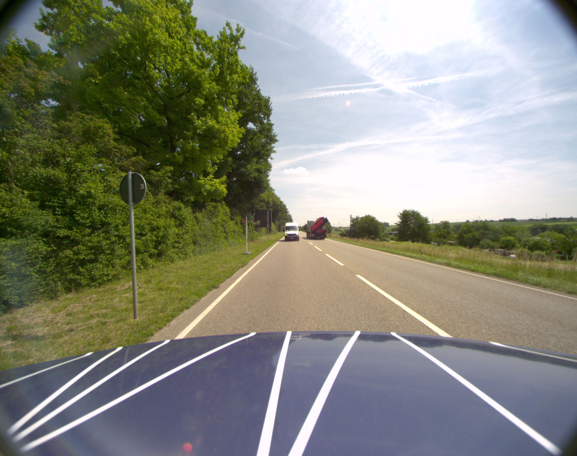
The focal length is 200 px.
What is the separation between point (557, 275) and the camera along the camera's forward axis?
23.4ft

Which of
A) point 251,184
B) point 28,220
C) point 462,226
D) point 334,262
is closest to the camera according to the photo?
point 28,220

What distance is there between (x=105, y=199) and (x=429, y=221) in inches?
3527

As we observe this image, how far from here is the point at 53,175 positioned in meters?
5.63

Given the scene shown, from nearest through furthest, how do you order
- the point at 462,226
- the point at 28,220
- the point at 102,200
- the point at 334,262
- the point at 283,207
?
the point at 28,220 < the point at 102,200 < the point at 334,262 < the point at 283,207 < the point at 462,226

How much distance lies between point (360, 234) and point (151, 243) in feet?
240

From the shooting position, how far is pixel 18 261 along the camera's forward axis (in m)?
3.78

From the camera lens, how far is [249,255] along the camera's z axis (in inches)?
498

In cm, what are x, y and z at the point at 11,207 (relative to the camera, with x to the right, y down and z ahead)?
(-529, -43, 386)

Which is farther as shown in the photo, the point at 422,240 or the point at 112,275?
the point at 422,240

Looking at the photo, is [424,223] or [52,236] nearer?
[52,236]

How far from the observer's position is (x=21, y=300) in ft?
12.8

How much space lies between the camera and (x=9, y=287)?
373 cm

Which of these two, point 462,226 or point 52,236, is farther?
point 462,226

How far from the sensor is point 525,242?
70.6 m

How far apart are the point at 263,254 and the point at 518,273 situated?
41.2 ft

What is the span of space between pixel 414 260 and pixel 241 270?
908cm

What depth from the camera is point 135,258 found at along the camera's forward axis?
23.8ft

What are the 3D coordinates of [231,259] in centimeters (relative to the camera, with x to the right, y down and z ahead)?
(-319, 158, 1120)

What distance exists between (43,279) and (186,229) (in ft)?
19.3

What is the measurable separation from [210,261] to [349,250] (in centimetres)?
1043

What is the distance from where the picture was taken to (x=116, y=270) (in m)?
5.99

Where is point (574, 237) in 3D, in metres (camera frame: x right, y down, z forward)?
(98.44, 2.61, 70.07)
